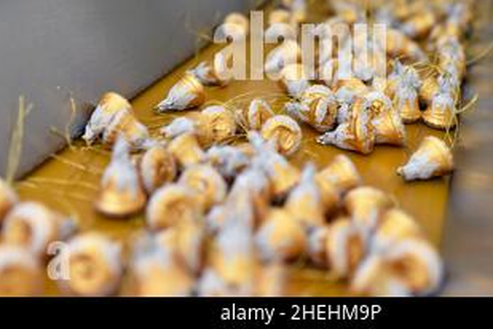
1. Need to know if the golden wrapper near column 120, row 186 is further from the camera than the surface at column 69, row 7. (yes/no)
no
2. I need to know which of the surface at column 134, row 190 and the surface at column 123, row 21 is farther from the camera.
the surface at column 123, row 21
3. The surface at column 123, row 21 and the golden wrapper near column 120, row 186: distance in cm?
21.3 cm
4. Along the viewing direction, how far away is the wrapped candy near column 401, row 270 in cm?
43.8 cm
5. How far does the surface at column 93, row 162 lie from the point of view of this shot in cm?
55.4 cm
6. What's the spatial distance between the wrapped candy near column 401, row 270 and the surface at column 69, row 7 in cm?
27.9 cm
